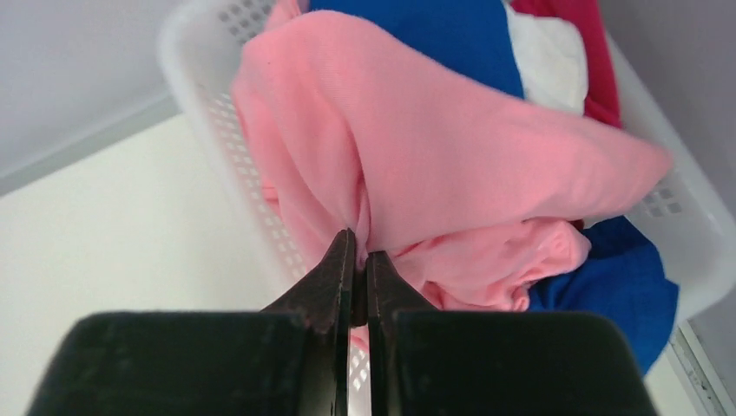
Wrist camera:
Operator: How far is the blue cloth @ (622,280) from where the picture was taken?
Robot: Approximately 22.9 cm.
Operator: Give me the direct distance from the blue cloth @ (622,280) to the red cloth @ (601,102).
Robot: Approximately 11.1 cm.
